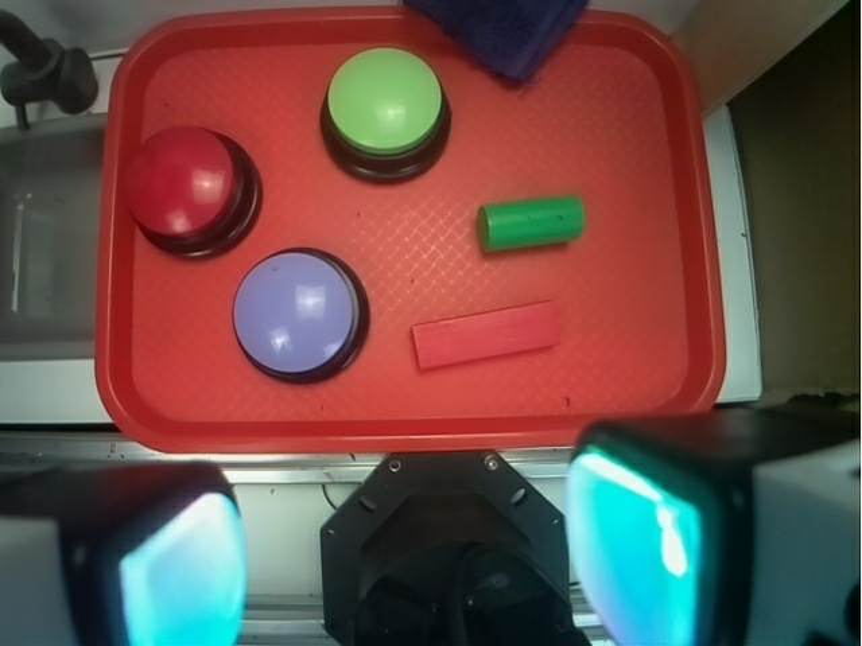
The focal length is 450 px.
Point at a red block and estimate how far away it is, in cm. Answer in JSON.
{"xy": [485, 334], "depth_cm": 27.7}
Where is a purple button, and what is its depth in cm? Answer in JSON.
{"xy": [296, 314], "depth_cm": 25.2}
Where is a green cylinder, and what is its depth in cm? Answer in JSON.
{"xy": [531, 222], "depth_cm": 26.5}
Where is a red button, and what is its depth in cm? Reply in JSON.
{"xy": [189, 185], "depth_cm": 25.9}
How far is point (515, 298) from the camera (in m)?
0.290
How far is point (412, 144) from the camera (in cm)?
26.7
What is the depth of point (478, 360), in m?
0.278
